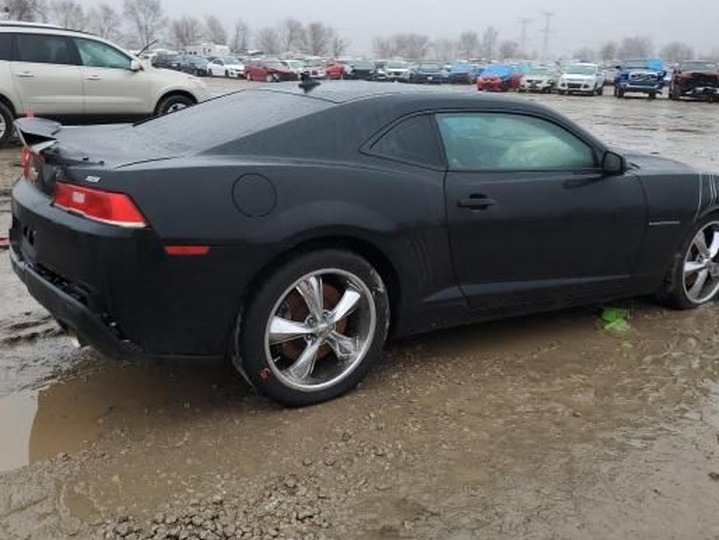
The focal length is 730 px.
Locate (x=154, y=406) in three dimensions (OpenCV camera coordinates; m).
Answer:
(-0.92, 0.61, 3.30)

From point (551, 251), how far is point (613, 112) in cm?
2090

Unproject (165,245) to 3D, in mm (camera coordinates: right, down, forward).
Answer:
(-756, -96, 2843)

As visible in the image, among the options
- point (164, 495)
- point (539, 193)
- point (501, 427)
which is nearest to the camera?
point (164, 495)

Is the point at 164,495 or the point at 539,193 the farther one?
the point at 539,193

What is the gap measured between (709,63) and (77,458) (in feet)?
112

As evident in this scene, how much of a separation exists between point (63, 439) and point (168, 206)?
1.08m

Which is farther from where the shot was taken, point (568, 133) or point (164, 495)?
point (568, 133)

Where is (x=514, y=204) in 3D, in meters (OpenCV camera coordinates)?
(0.79, -0.33, 3.71)

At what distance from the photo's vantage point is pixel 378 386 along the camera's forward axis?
11.8ft

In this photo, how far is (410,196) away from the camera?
3.39 meters

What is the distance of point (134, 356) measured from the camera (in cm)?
295

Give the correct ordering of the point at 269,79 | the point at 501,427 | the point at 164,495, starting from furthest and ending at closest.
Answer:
the point at 269,79, the point at 501,427, the point at 164,495

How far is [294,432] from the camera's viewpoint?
313 cm

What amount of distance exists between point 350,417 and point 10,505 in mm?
1378

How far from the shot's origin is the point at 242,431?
3.12m

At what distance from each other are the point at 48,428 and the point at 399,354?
177 cm

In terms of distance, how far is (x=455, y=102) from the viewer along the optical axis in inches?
147

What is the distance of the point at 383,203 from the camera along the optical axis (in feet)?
10.8

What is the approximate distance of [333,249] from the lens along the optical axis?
3.21 metres

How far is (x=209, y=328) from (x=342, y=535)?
101cm

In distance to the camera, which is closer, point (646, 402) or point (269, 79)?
point (646, 402)

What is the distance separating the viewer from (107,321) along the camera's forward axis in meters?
2.89
